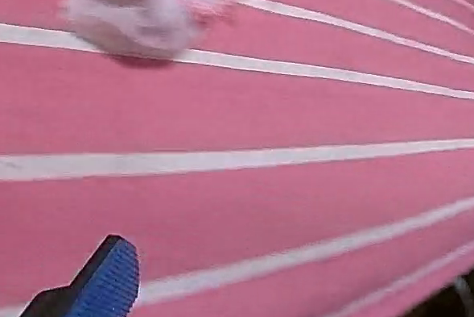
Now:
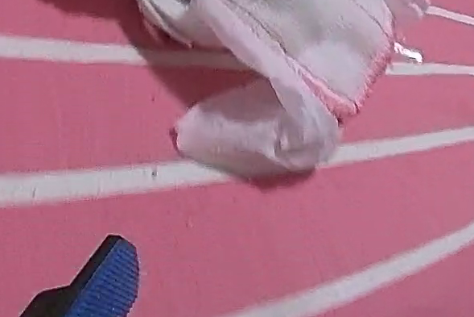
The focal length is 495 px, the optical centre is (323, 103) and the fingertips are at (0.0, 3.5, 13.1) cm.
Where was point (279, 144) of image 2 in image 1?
[138, 24]
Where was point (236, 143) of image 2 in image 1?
[103, 20]
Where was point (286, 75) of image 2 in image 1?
out of view
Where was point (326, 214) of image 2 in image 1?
[175, 98]
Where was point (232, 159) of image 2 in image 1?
[99, 33]
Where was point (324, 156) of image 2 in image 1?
[178, 47]
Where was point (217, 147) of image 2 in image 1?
[89, 21]
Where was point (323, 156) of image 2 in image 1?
[177, 46]
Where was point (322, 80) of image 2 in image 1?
out of view
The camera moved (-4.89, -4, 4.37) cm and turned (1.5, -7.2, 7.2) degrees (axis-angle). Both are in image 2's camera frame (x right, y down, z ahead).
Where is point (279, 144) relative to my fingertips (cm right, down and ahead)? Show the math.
Match in image 1: (138, 24)
Lens distortion: large, but it mostly cancels out here
With the camera's turn undone = (138, 24) rotated by (-1.5, 7.2, -7.2) degrees = (199, 59)
Parallax in y = 59 - 144 = -85 px
Pixels from centre = 59 - 103 = -44 px
Depth = (focal length * move down - pixels from centre * move ahead) / parallax = (495 * (-4) - (-44) * 4.37) / (-85) = (-1980 - (-192.28)) / (-85) = -1787.72 / (-85) = 21.0 cm
Right of the camera = (x - centre x) * depth / focal length = (279 - 323) * 21.0 / 495 = -1.9 cm
Down from the camera = (y - centre y) * depth / focal length = (144 - 103) * 21.0 / 495 = 1.7 cm
From the fingertips = (right, down, depth) - fingertips = (-1.9, 1.7, 21.0) - (0.0, 3.5, 13.1) = (-1.9, -1.8, 7.9) cm
Between the fingers? no
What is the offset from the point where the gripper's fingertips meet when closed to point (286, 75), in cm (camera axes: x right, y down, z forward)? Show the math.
Match in image 1: out of view, so can't triangulate
Depth by eye ~ 20.2 cm
Right of the camera = (x - centre x) * depth / focal length = (286 - 323) * 20.2 / 495 = -1.5 cm
Down from the camera = (y - centre y) * depth / focal length = (75 - 103) * 20.2 / 495 = -1.1 cm
From the fingertips = (right, down, depth) - fingertips = (-1.5, -1.1, 20.2) - (0.0, 3.5, 13.1) = (-1.5, -4.6, 7.1) cm
Between the fingers? no
